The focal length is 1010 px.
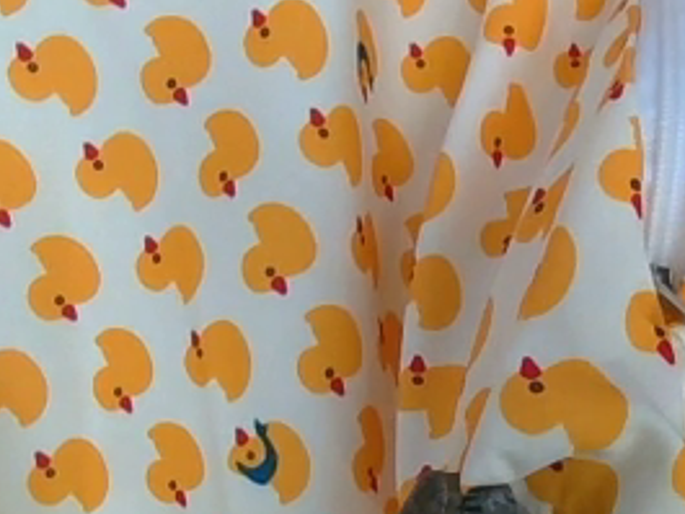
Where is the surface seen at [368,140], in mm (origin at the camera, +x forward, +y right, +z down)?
(208, 6, -23)

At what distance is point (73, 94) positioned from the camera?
0.21m

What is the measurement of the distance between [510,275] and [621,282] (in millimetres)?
17

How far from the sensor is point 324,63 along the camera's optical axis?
0.20m

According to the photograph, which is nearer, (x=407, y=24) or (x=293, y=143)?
(x=293, y=143)

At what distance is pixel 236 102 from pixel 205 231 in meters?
0.03

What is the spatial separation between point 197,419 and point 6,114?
0.07m

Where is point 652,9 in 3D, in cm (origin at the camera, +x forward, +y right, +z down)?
(17.1, 5.3, -4.2)

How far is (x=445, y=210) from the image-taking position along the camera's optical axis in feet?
0.64

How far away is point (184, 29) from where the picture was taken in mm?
203

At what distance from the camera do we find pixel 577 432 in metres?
0.13

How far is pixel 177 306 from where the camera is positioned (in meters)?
0.20

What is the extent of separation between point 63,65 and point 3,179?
0.03m

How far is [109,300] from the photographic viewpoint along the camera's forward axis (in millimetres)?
209

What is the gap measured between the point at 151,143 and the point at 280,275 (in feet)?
0.12

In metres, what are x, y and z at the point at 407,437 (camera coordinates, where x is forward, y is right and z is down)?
(0.188, 0.012, 0.034)

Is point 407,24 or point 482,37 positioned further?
point 407,24

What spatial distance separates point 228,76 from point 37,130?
0.126 feet

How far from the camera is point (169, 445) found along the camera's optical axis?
20.5 centimetres

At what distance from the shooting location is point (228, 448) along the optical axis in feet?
0.65
